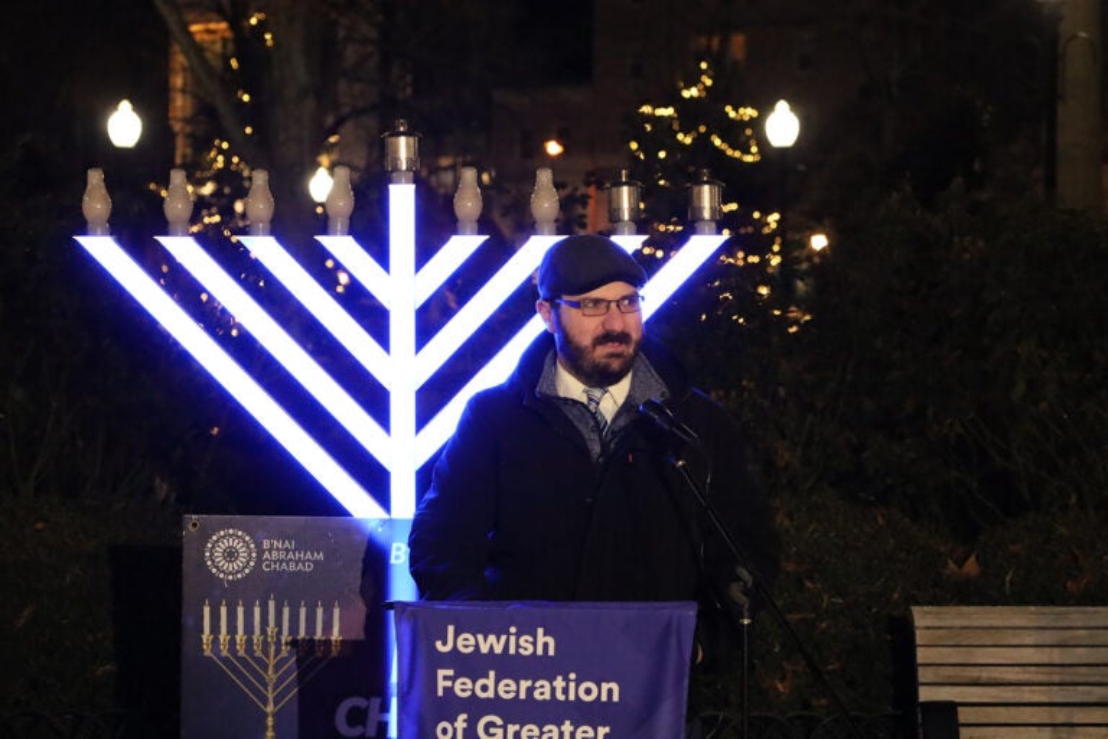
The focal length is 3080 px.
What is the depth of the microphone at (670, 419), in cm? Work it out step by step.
Edge pixels: (644, 401), (690, 443)
Real size parallel to the image plane ≈ 13.0 cm
Size in the image = √((690 - 644)² + (443 - 401)²) = 62 px
Distance from the camera = focal length · real size / size in the image = 3080 · 13.0 / 62 = 645.8 cm
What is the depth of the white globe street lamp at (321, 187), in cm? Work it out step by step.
Edge pixels: (320, 166), (320, 204)
Real size parallel to the image plane ≈ 33.6 cm
Size in the image = 204 - 166 = 38 px
Distance from the camera = focal length · real size / size in the image = 3080 · 33.6 / 38 = 2723.4 cm
